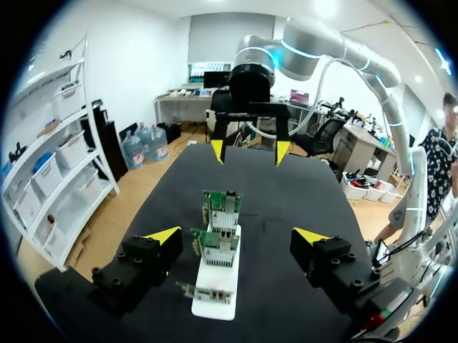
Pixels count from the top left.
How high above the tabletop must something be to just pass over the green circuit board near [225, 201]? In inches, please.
About 6.0 inches

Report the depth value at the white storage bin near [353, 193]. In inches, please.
About 57.0 inches

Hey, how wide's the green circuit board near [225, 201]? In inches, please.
About 2.2 inches

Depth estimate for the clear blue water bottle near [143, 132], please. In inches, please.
About 69.0 inches

